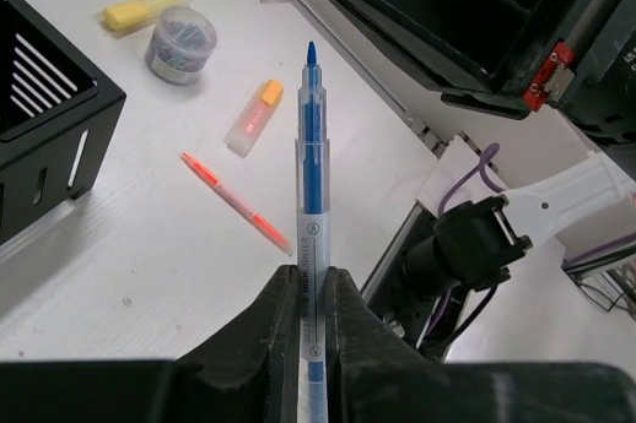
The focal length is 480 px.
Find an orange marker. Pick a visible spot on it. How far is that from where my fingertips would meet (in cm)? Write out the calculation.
Where the fingertips would meet: pixel (317, 276), depth ≈ 14.9 cm
Orange marker: pixel (194, 164), depth ≈ 47.2 cm
Forward = object depth − fingertip depth = 47.2 − 14.9 = 32.3 cm
Right of the fingertips ≈ -13.3 cm
Down from the fingertips ≈ -7.4 cm
Total distance = √(forward² + right² + down²) = √(32.3² + (-13.3)² + (-7.4)²) = 35.7 cm
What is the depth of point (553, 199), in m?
0.451
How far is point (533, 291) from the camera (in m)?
0.707
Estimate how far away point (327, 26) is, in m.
0.738
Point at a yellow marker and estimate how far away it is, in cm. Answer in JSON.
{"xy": [129, 14], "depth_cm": 48.8}
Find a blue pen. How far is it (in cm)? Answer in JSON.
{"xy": [312, 97], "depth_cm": 12.6}
